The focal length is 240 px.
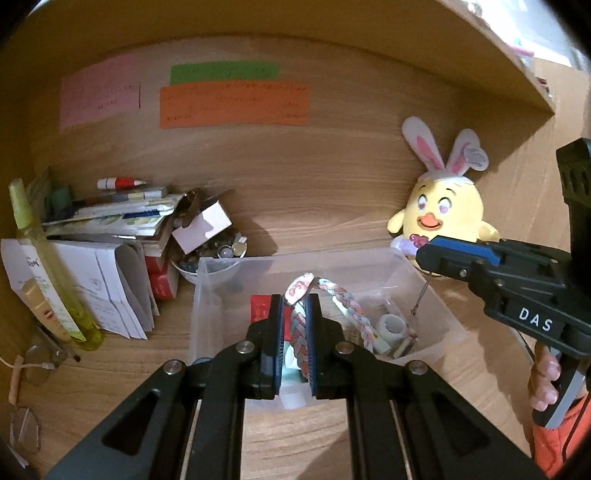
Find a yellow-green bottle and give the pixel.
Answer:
(46, 263)

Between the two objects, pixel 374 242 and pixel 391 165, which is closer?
pixel 391 165

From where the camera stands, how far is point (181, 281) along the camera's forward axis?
32.4cm

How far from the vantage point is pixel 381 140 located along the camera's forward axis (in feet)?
1.157

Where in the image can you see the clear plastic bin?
(234,271)

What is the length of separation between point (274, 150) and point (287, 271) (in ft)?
0.562

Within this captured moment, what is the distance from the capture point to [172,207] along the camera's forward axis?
0.738 feet

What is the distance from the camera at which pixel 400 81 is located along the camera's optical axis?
11.76 inches

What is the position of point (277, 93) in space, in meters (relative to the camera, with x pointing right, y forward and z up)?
(-0.025, 0.278, 0.199)

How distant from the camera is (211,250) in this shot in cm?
29.6

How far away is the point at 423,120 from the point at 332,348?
42.8 centimetres

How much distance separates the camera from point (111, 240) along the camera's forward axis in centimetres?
17.8

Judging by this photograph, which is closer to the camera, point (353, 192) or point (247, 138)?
point (247, 138)

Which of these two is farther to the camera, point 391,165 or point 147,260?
point 391,165

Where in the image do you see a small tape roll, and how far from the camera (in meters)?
(393, 326), 0.258 meters

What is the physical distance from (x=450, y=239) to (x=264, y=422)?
229 mm

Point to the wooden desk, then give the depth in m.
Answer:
[296,232], 0.404 m

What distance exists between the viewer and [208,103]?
261 mm

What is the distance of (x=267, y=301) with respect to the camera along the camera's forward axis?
0.268 metres

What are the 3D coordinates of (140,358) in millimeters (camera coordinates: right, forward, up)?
(-181, 207, -138)

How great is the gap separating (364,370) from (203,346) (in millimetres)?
160
